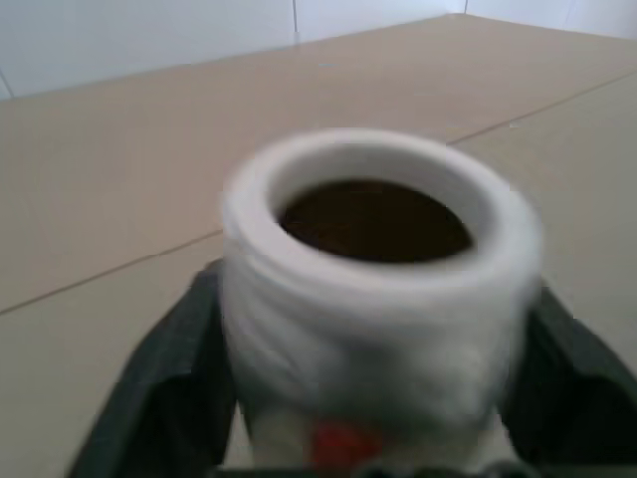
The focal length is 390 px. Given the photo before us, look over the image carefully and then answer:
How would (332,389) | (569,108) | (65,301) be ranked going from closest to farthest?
1. (332,389)
2. (65,301)
3. (569,108)

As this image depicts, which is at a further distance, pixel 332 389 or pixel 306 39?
pixel 306 39

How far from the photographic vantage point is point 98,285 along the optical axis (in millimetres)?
188

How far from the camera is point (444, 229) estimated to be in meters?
0.067

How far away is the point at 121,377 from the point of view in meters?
0.061

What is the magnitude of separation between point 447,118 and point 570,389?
0.299m

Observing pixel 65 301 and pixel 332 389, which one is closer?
pixel 332 389

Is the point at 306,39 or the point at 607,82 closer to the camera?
the point at 607,82

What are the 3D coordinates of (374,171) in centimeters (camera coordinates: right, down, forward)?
(1.0, -1.2, 6.7)

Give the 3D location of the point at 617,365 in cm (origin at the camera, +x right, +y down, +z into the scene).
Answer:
(4.6, 1.9, 6.0)

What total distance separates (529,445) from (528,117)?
332 mm

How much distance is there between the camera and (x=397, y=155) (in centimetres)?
6.7

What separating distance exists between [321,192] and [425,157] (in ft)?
0.061

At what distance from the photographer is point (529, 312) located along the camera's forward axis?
6.4cm

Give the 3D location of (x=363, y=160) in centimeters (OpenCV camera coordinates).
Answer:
(0.8, -1.4, 6.7)

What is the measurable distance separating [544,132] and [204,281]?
1.047 feet

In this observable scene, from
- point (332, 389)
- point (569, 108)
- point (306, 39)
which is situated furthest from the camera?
point (306, 39)

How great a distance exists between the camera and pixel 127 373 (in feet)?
0.199

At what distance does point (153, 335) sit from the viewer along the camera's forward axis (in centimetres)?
6.2

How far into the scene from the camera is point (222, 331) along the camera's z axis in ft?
0.236

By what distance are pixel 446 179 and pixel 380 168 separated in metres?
0.011

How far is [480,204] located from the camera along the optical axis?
0.062 m
